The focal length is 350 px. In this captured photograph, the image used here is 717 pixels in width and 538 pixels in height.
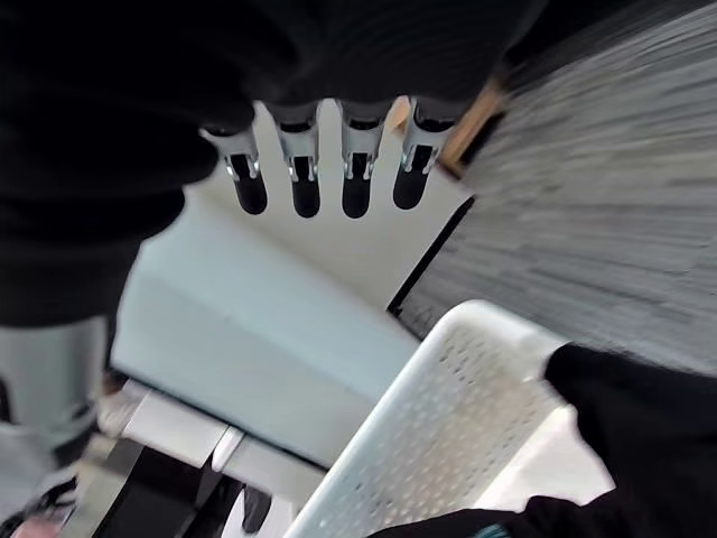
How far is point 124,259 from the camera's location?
0.371ft

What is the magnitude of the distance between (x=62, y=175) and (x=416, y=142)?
13.1 centimetres

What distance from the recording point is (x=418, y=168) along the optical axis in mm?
174

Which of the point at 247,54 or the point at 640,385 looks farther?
the point at 640,385

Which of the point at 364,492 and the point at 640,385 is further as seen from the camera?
the point at 364,492

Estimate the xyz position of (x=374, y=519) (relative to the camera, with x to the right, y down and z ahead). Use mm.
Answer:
(23, 219, 335)

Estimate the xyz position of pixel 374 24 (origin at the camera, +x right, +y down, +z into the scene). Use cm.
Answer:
(0.4, -4.6, 6.1)

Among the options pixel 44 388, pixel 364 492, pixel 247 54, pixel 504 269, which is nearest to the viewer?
pixel 247 54

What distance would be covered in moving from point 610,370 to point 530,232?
1.042 metres

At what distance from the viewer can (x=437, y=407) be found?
1.051 feet

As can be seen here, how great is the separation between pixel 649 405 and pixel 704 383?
0.016m

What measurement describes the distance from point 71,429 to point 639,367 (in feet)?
0.743

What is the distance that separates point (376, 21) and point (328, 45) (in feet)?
0.055

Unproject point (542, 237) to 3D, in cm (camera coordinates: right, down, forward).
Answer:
(55.3, -15.0, 101.4)

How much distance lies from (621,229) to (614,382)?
967 millimetres

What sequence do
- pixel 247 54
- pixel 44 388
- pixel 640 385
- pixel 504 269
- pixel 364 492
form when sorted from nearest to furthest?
1. pixel 247 54
2. pixel 640 385
3. pixel 44 388
4. pixel 364 492
5. pixel 504 269

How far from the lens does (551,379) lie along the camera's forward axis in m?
0.190

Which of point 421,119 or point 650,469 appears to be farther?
point 421,119

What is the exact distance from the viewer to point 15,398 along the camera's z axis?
0.433 feet

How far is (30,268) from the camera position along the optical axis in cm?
9.4

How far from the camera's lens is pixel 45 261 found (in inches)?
3.70

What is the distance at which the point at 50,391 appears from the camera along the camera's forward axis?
0.135 m

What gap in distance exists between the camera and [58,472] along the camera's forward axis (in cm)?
17.4
